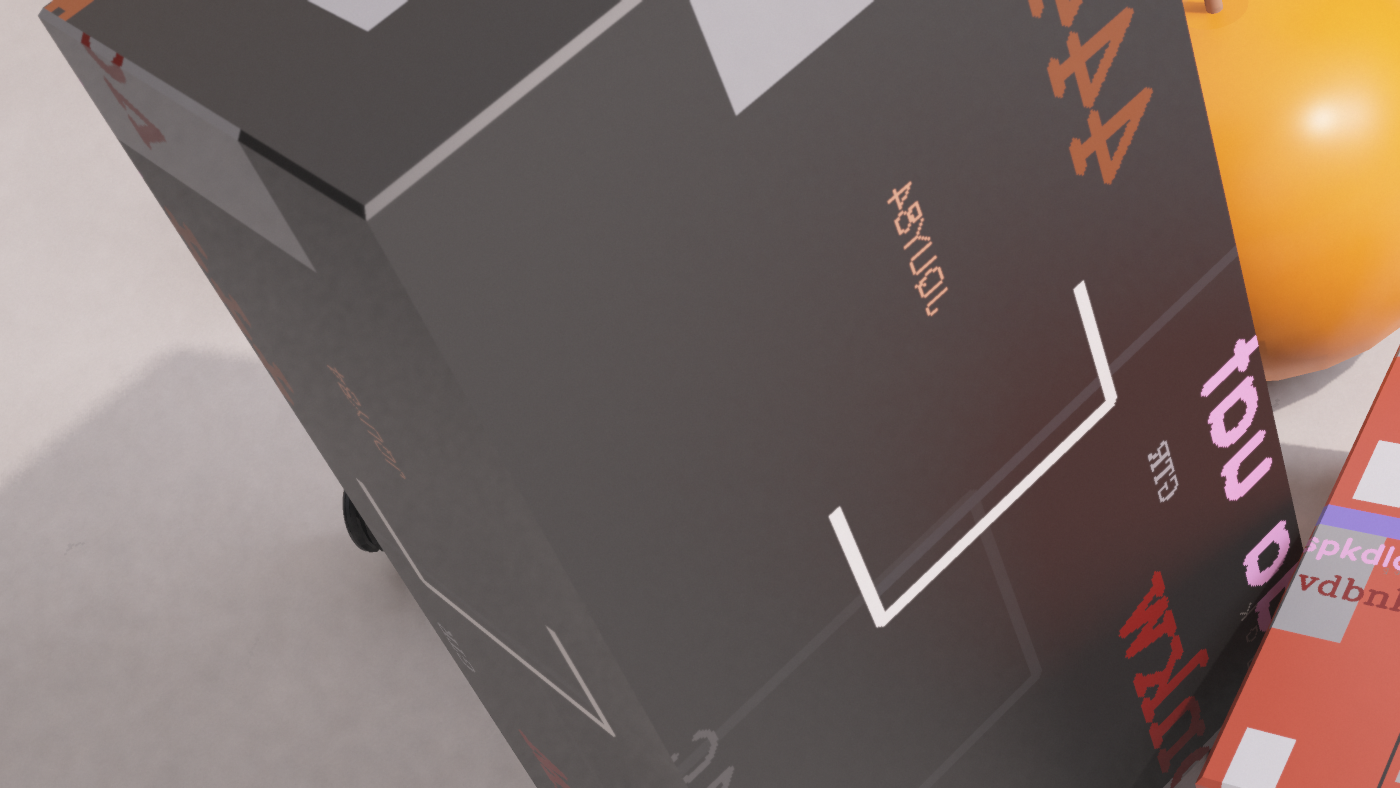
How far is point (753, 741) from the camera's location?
0.835ft

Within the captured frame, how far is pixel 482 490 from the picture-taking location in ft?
0.751

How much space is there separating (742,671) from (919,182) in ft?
0.186

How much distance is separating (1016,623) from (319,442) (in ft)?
0.290

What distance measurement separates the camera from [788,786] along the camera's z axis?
0.859 feet

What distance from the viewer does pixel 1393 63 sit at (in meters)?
0.328

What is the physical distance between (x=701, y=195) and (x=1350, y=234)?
14.3 cm

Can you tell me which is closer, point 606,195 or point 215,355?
point 606,195

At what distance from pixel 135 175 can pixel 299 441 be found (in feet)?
0.382

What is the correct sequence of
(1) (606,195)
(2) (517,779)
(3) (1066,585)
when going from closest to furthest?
(1) (606,195) → (3) (1066,585) → (2) (517,779)

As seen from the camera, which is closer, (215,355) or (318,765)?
(318,765)

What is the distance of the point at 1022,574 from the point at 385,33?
109 millimetres

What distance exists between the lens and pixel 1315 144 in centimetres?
32.2

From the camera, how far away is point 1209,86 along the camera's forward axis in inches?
12.88

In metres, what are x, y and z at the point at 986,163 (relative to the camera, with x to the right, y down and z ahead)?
(0.030, -0.025, 0.242)

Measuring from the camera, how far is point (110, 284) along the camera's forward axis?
49.3cm

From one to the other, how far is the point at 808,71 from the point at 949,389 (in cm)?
4.8

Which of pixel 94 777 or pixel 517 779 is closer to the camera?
pixel 517 779

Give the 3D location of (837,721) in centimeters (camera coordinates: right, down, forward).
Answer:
(1.6, 3.8, 26.3)

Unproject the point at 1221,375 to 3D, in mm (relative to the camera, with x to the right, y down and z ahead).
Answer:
(66, -2, 286)

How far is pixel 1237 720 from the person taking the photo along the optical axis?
291 mm

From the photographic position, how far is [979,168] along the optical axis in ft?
0.792

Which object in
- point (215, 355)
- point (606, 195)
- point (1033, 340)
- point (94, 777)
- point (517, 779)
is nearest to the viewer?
point (606, 195)
